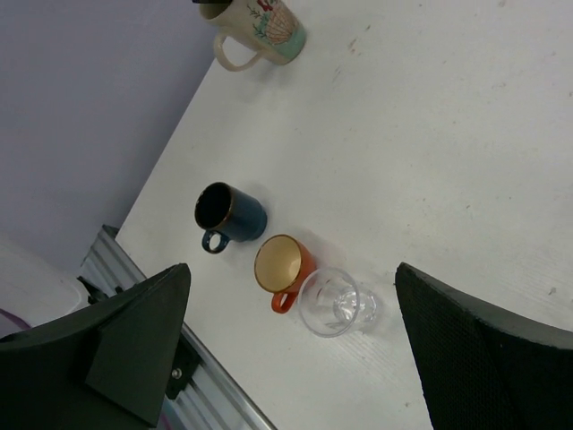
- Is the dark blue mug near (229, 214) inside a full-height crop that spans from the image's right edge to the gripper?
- No.
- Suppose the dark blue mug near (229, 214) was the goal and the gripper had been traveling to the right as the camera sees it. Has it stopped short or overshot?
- Overshot.
